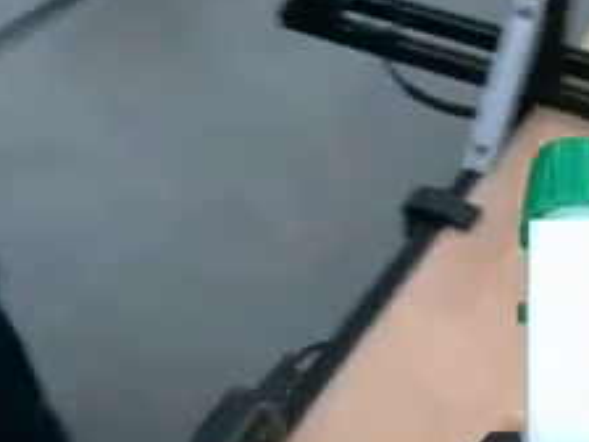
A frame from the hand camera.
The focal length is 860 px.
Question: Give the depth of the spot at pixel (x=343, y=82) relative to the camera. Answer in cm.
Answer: Approx. 231.2 centimeters.

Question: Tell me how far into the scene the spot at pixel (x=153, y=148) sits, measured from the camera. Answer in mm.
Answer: Approx. 2208 millimeters.

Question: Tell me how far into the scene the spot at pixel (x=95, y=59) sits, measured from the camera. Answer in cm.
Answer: Approx. 254.0 centimeters.

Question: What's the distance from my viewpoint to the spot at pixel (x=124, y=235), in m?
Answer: Approx. 1.986 meters.

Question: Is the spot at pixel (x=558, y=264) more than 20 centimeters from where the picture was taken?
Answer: Nope.

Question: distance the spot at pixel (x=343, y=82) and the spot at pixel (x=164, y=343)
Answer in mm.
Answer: Approx. 915 millimeters.

